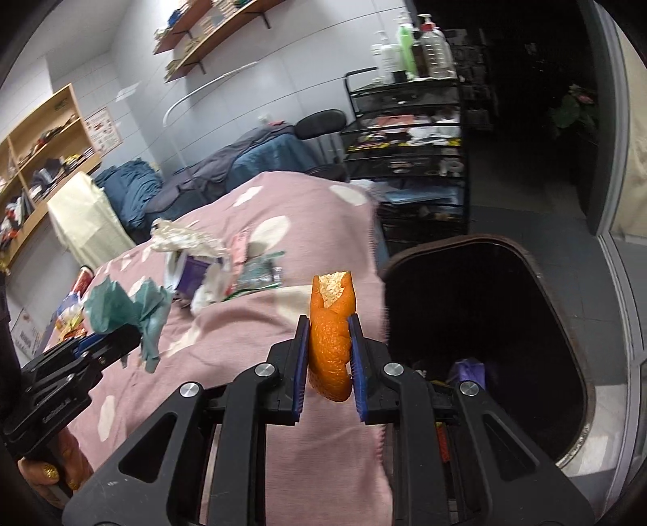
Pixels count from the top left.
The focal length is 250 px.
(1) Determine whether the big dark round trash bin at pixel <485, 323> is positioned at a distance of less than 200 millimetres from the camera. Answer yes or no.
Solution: No.
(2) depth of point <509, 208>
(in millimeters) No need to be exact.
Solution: 1228 millimetres.
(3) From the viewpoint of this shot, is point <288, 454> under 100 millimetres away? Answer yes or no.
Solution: No.
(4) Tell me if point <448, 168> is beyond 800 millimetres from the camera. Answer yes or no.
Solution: No.
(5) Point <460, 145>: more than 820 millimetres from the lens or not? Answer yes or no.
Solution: No.
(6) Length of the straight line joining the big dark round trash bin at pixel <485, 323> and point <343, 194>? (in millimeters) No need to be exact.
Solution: 342 millimetres.
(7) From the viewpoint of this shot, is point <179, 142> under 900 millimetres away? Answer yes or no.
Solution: No.
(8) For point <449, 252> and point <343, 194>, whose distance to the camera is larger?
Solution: Point <343, 194>.
